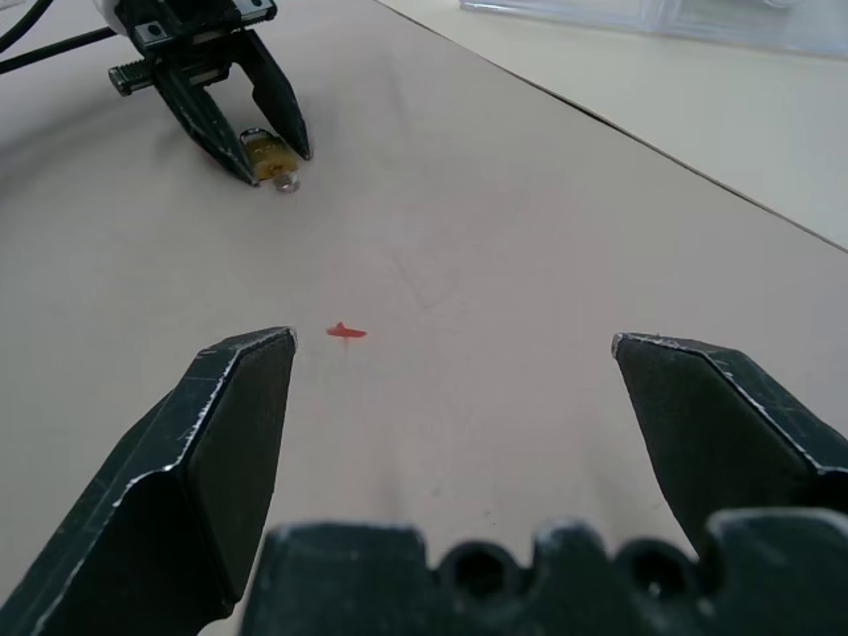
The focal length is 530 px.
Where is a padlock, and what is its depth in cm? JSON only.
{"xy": [266, 153], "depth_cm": 28.2}
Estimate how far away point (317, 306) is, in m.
0.226
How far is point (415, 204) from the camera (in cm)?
26.5
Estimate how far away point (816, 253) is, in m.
0.227
